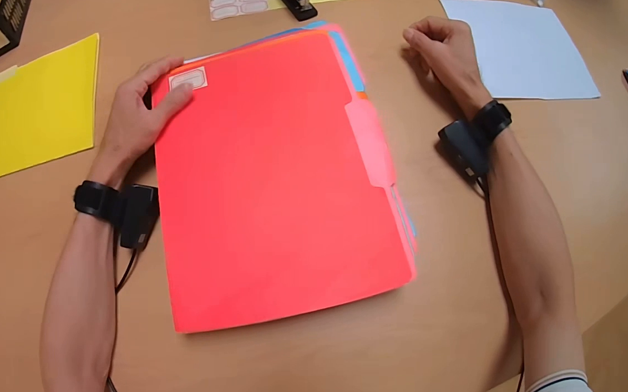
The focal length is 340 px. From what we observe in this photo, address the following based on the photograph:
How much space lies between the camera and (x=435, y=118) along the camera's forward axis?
0.407 meters

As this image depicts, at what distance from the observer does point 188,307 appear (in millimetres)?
295

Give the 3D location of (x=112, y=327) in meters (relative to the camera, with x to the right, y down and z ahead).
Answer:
(-0.208, 0.151, 0.304)

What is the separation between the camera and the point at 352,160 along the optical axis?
1.123ft

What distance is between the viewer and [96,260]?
0.294m

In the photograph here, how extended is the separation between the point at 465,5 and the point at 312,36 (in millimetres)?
285

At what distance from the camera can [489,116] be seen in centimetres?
35.3

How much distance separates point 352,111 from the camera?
35.8 centimetres

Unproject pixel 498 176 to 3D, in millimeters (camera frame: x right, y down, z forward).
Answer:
(214, -15, 352)

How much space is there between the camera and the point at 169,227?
31.4cm

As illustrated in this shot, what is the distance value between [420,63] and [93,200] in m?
0.441

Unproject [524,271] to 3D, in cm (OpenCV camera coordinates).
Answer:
(23.4, 8.7, 31.7)

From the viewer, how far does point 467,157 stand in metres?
0.368

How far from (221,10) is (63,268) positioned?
423 millimetres

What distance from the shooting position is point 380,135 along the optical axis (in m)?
0.352
